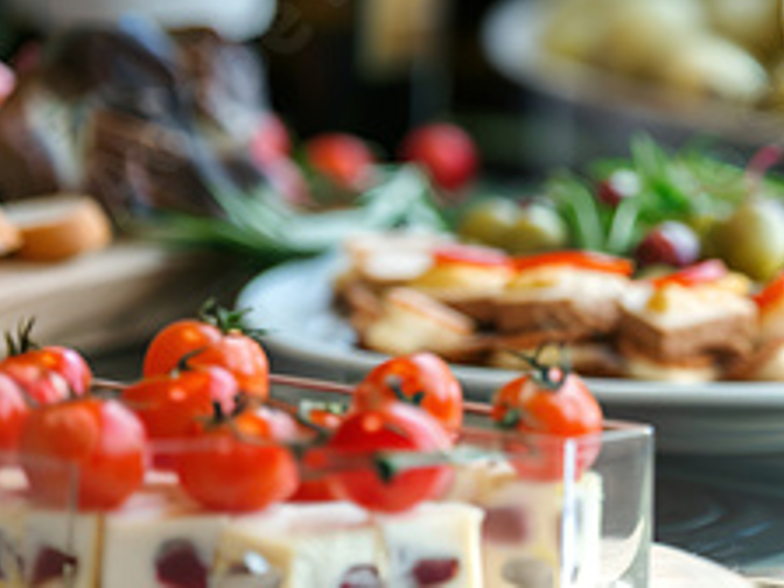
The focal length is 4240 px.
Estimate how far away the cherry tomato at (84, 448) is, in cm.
92.8
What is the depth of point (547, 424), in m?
0.988
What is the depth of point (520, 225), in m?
1.301
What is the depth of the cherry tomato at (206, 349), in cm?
99.5
